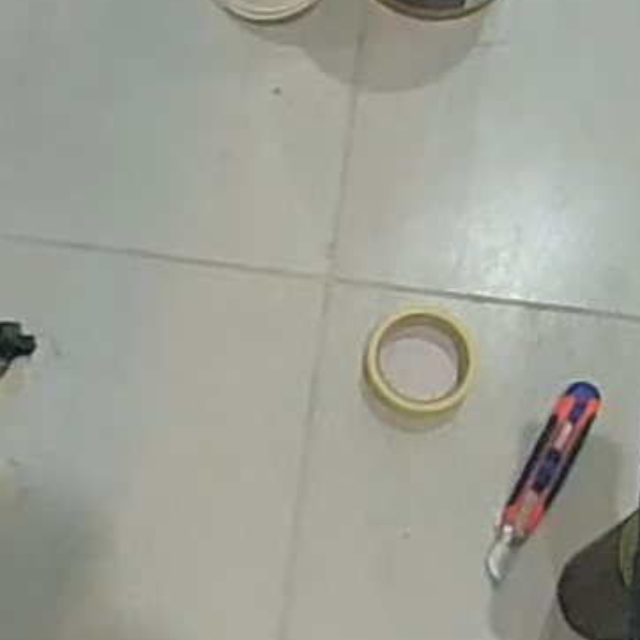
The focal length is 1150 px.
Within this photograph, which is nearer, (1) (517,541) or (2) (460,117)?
(1) (517,541)

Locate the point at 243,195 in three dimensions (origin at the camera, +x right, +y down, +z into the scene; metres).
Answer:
(-0.070, -0.114, 1.052)

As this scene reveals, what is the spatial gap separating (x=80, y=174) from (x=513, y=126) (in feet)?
1.36

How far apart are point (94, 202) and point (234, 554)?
1.107 ft

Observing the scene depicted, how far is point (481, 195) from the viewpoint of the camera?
1101 millimetres

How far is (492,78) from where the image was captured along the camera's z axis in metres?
1.11

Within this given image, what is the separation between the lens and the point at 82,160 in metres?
1.05

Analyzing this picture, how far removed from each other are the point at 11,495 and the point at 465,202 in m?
0.49

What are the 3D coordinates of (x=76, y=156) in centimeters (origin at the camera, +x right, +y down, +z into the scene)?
(-22.2, -15.0, 105.1)

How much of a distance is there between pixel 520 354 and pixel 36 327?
42.4 cm

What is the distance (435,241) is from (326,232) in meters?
0.11

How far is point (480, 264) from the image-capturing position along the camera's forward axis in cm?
105.8

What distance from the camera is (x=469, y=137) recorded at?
1110mm

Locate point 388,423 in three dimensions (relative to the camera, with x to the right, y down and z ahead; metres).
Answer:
(0.059, 0.089, 0.989)

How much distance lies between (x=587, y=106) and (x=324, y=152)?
0.845 feet

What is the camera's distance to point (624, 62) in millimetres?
1080

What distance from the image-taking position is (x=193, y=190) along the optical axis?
104.5 centimetres

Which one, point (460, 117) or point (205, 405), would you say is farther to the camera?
point (460, 117)

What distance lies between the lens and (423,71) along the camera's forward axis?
1.11m

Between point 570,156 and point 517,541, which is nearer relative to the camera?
point 517,541

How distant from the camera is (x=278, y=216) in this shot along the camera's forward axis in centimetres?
104.8
